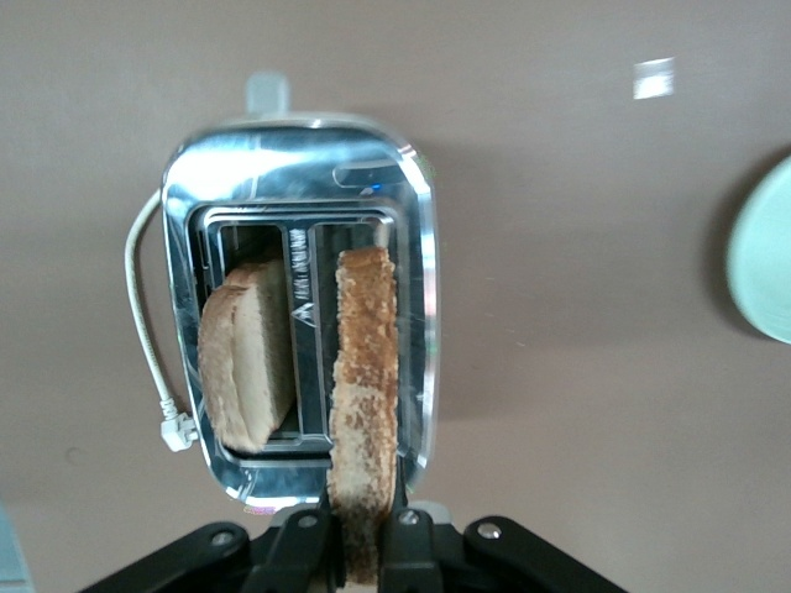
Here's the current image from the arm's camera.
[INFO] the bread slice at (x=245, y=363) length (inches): 4
